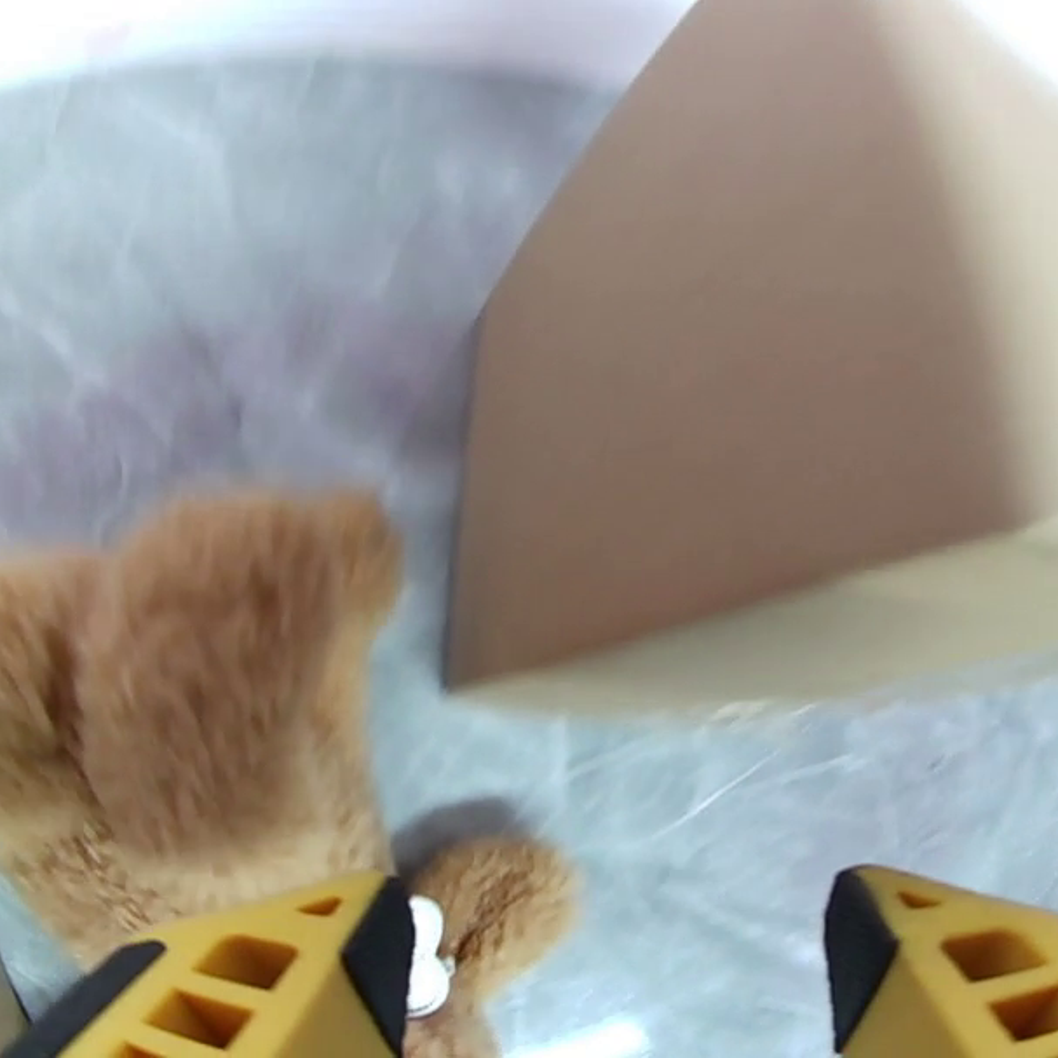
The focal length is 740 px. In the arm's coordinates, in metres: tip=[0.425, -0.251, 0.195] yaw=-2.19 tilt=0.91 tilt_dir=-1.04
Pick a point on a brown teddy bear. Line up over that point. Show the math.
Brown teddy bear: at (159, 762)
Going straight down, the gripper lands at: (394, 820)
Error right in the image ≈ -0.070 m
Error up in the image ≈ 0.014 m
Image right, in the arm's axes = (cos(yaw), sin(yaw)) = (cos(-2.19), sin(-2.19)) = (-0.580, -0.814)
Image up, in the arm's axes = (-sin(yaw), cos(yaw)) = (0.814, -0.580)
Move = error right × image right + error up × image up = -0.070 × (-0.580, -0.814) + 0.014 × (0.814, -0.580) = (0.052, 0.049) m
Goal = tip + move = (0.425, -0.251) + (0.052, 0.049) = (0.477, -0.202) m
Distance to move = √(0.052² + 0.049²) = 0.071 m
Already lined up (within 0.02 m)? 0.071 ≥ 0.02, so no
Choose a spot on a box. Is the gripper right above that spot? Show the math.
Box: at (842, 412)
Going straight down, the gripper lands at: (394, 820)
Error right in the image ≈ 0.014 m
Error up in the image ≈ 0.064 m
Image right, in the arm's axes = (cos(yaw), sin(yaw)) = (cos(-2.19), sin(-2.19)) = (-0.580, -0.814)
Image up, in the arm's axes = (-sin(yaw), cos(yaw)) = (0.814, -0.580)
Move = error right × image right + error up × image up = 0.014 × (-0.580, -0.814) + 0.064 × (0.814, -0.580) = (0.044, -0.049) m
Goal = tip + move = (0.425, -0.251) + (0.044, -0.049) = (0.469, -0.300) m
Distance to move = √(0.044² + (-0.049)²) = 0.066 m
Lined up (within 0.02 m)? 0.066 ≥ 0.02, so no
